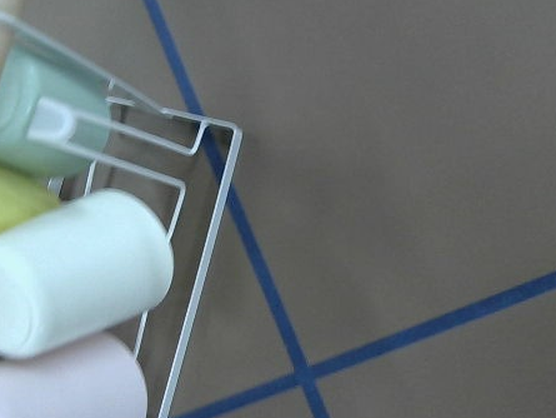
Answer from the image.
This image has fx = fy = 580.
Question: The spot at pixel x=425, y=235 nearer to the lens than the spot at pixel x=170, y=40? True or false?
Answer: true

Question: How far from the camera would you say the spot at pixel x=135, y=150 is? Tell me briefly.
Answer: The camera is separated from the spot at pixel x=135, y=150 by 42 centimeters.

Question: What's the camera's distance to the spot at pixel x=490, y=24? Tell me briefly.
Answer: The z-distance from the camera to the spot at pixel x=490, y=24 is 37 centimeters.

